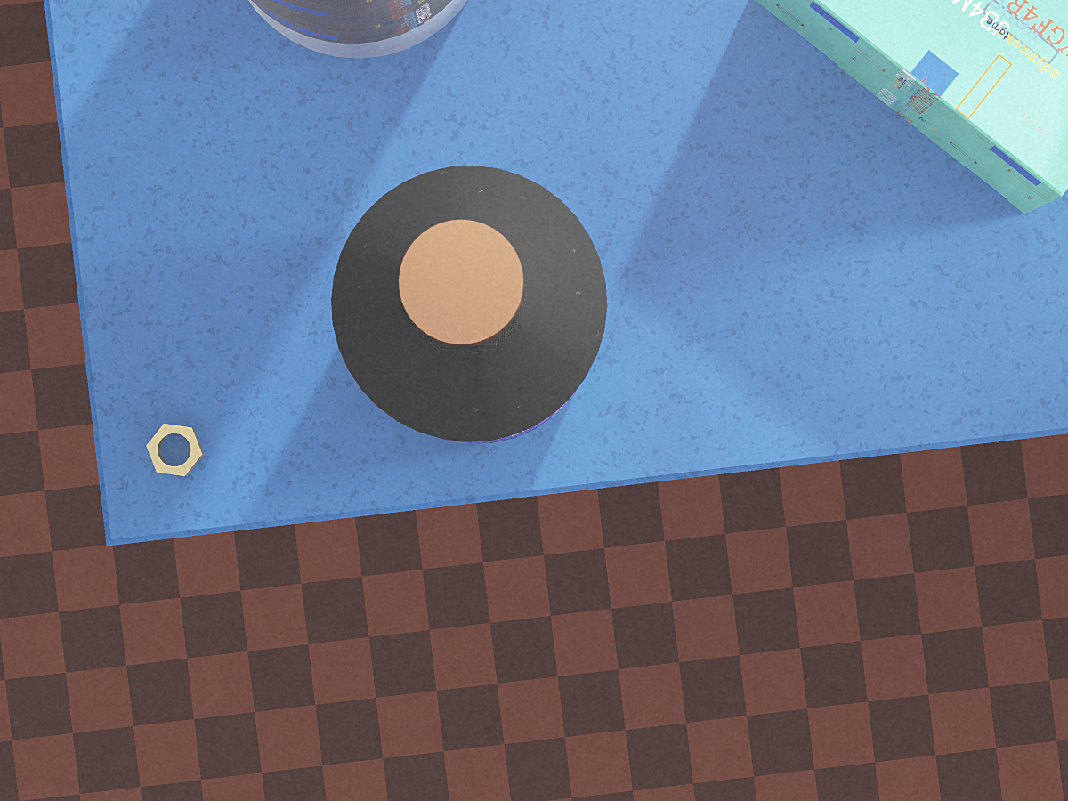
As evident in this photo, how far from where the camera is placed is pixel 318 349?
1.112 m

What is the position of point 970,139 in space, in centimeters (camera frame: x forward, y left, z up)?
(106.0, -13.7, 8.2)

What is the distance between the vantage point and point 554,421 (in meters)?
1.112

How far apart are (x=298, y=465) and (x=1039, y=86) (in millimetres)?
272

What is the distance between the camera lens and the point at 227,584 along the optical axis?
6.311 feet

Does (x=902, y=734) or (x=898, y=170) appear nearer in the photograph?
(x=898, y=170)

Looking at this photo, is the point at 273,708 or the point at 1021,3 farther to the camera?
the point at 273,708

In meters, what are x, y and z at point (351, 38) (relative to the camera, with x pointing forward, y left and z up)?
(1.060, 0.058, 0.114)

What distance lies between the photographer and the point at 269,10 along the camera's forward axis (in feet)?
3.443

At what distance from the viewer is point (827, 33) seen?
1.073 m

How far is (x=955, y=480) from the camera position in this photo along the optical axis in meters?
1.925

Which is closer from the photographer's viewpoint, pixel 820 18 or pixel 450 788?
pixel 820 18

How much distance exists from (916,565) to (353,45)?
913 mm

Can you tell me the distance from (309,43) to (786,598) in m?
0.889

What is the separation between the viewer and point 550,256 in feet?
2.939

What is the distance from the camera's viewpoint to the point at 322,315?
3.649 ft

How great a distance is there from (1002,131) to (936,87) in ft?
0.080
